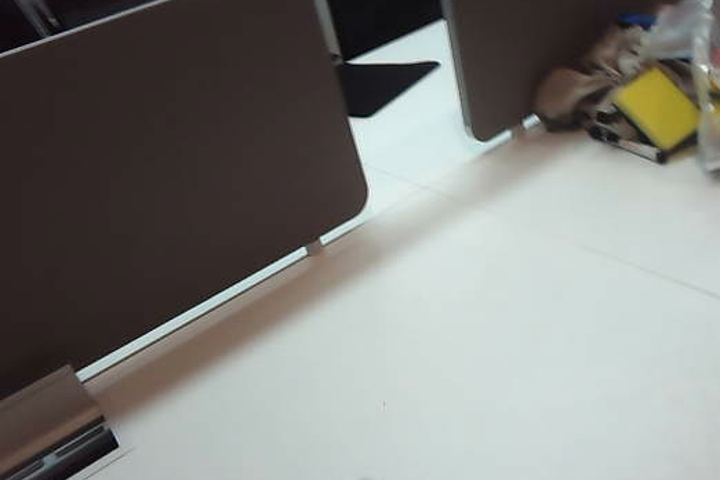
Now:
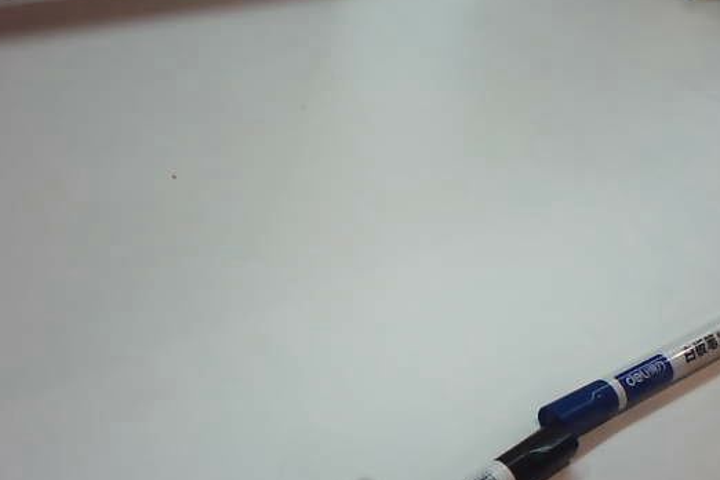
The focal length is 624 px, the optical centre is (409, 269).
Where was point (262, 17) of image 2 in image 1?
[331, 312]
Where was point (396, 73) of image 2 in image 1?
[444, 343]
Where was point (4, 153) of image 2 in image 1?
out of view
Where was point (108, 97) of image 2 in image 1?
[248, 441]
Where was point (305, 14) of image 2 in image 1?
[361, 298]
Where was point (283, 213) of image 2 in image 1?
out of view
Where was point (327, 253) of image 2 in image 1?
out of view
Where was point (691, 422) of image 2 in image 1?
out of view
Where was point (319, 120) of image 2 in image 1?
[400, 416]
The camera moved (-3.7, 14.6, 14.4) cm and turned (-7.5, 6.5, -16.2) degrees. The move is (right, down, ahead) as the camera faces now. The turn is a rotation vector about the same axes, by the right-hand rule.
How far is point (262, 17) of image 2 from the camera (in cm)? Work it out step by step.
Same point in image 1: (331, 312)
Lens distortion: small
Corrected for the turn = (331, 312) rotated by (7.5, -6.5, 16.2) degrees = (261, 197)
Disparity in y = 197 - 17 = 180 px
Pixels from centre = 197 - 269 = -72 px
Depth = (focal length * move down - pixels from centre * move ahead) / disparity = (624 * 14.6 - (-72) * 14.4) / 180 = (9110.4 - (-1036.8)) / 180 = 10147.2 / 180 = 56.4 cm
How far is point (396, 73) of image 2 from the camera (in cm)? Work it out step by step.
Same point in image 1: (444, 343)
Lens distortion: small
Corrected for the turn = (444, 343) rotated by (7.5, -6.5, 16.2) degrees = (364, 259)
Disparity in y = 259 - 73 = 186 px
Pixels from centre = 259 - 269 = -10 px
Depth = (focal length * move down - pixels from centre * move ahead) / disparity = (624 * 14.6 - (-10) * 14.4) / 186 = (9110.4 - (-144)) / 186 = 9254.4 / 186 = 49.8 cm
